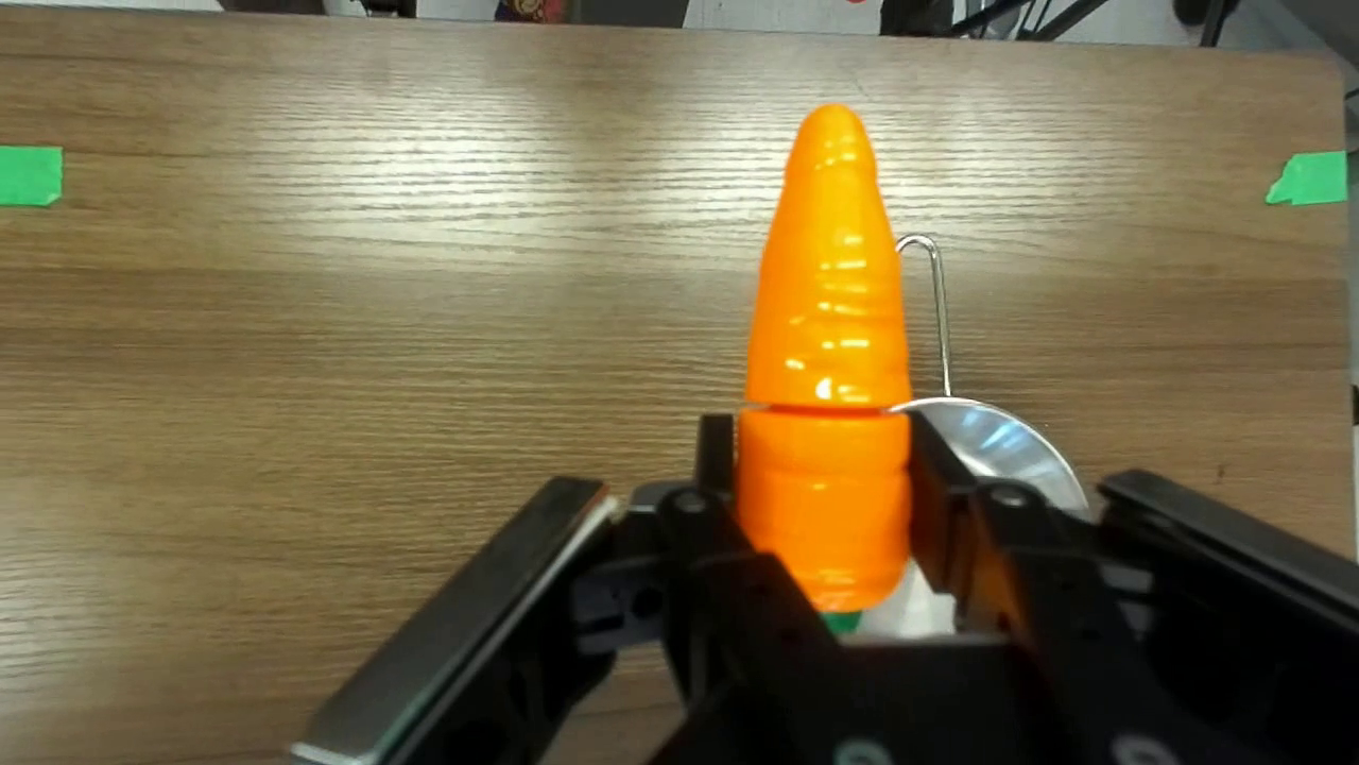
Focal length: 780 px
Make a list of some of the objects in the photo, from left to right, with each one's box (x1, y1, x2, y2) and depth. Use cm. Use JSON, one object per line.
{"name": "metal strainer", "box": [896, 235, 1091, 520], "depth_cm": 34.2}
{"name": "green tape", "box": [1266, 152, 1348, 206], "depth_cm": 37.5}

